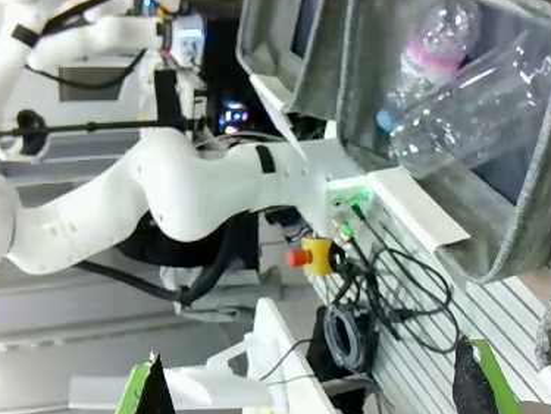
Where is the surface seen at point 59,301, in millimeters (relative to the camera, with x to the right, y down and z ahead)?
(-1490, 636, 3455)

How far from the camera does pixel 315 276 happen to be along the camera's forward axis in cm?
114.5

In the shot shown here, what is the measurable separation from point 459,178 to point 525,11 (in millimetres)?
215

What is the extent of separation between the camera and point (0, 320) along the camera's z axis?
320.0 centimetres

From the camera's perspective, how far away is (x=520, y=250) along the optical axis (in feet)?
1.23

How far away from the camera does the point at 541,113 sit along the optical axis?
0.42m

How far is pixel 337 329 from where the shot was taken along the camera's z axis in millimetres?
1037

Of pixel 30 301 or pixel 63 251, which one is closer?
pixel 63 251

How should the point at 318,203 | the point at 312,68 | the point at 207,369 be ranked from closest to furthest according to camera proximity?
the point at 312,68, the point at 318,203, the point at 207,369

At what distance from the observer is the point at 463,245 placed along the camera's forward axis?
445 mm

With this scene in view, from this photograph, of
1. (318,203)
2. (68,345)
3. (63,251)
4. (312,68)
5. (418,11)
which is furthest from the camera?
(68,345)

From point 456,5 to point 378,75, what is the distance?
0.14 m

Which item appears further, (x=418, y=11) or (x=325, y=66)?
(x=325, y=66)

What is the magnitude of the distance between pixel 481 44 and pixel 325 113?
0.22m

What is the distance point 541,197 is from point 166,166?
588 millimetres

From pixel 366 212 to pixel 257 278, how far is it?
5.673 feet

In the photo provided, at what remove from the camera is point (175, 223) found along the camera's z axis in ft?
2.71

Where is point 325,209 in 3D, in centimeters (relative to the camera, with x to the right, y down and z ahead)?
(8.8, 0.4, 94.8)

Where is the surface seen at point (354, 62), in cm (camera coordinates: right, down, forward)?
(8.5, -15.8, 56.5)

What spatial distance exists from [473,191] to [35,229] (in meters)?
0.64

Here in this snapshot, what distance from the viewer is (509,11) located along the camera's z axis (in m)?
0.43

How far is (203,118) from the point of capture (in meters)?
1.95

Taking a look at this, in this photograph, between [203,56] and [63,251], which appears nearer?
[63,251]
